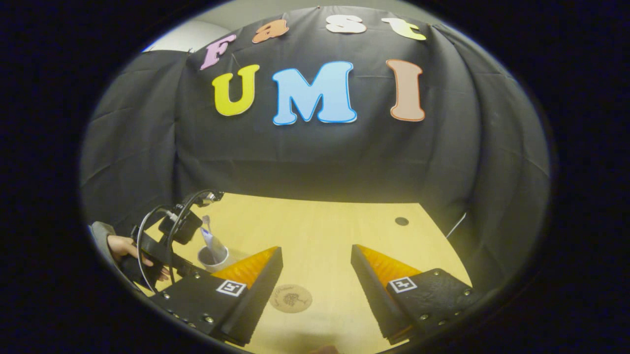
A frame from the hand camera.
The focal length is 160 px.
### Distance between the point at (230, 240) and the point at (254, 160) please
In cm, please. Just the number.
48.3

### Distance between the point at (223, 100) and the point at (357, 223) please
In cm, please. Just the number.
94.4

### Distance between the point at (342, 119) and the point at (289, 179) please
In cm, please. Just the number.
39.2

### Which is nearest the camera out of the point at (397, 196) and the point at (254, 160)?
point at (397, 196)

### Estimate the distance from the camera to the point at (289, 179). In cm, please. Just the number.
74.0

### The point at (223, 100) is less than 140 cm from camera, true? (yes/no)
yes

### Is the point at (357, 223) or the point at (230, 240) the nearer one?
point at (230, 240)

